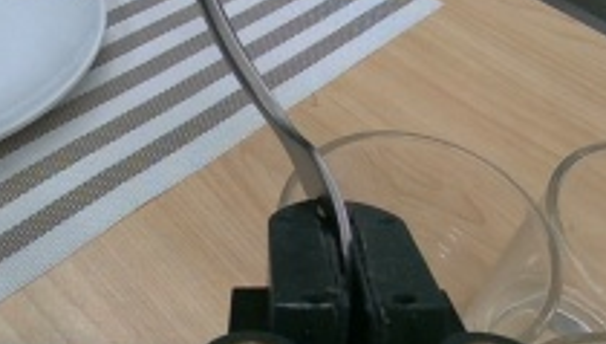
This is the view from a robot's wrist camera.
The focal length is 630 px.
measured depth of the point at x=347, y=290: 0.086 m
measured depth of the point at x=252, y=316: 0.084 m
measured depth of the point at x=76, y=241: 0.241 m
